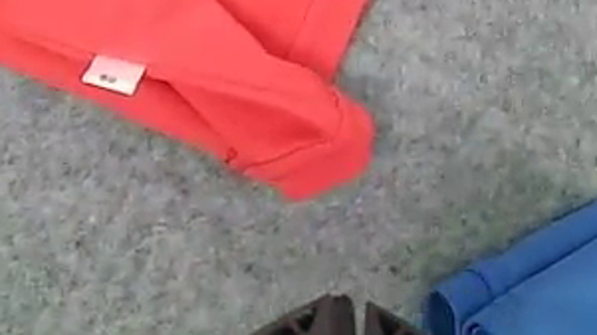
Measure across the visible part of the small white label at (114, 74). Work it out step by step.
Real size: about 1.6 cm
Endpoints: (87, 66), (140, 82)
Size in the image = sqrt((140 - 87)^2 + (82 - 66)^2) = 55 px
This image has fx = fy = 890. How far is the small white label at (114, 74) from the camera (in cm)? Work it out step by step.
Distance from the camera = focal length * real size / size in the image = 890 * 1.6 / 55 = 25.9 cm
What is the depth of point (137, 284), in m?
0.29
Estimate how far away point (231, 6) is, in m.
0.30
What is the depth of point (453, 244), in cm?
34.5
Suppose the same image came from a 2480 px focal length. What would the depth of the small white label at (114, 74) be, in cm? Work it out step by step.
Distance from the camera = focal length * real size / size in the image = 2480 * 1.6 / 55 = 72.1 cm
